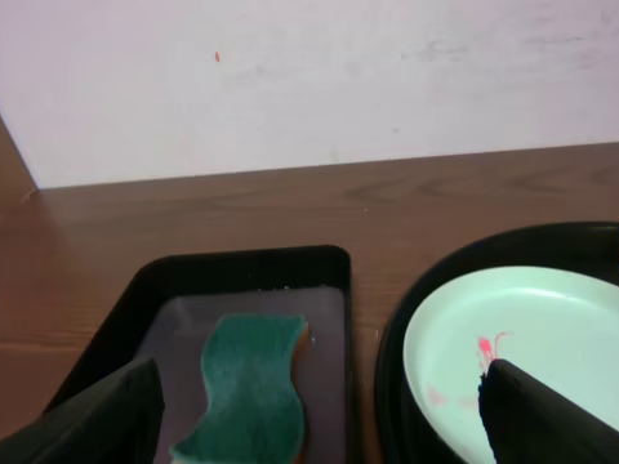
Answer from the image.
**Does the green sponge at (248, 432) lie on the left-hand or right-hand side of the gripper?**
left

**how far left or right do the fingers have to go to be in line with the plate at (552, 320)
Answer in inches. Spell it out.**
right: seven inches

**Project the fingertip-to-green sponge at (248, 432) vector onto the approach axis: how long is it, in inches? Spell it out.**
four inches

